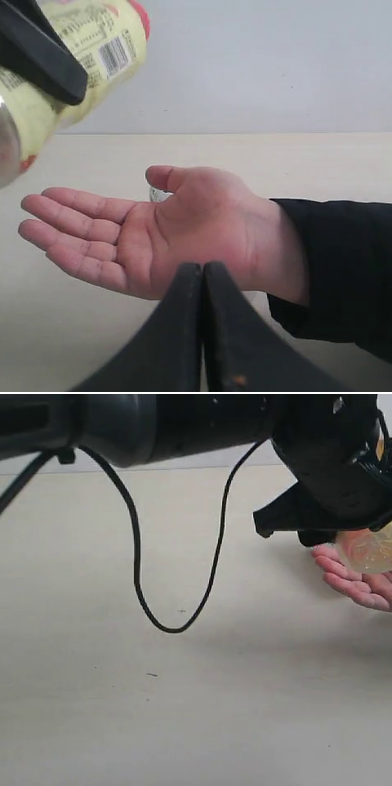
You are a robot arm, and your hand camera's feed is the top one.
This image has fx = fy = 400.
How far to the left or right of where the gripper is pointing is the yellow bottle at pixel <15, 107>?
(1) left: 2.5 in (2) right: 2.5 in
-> (1) left: 2.5 in
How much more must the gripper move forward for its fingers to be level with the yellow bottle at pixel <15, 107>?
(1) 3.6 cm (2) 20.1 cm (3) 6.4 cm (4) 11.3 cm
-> (1) 3.6 cm
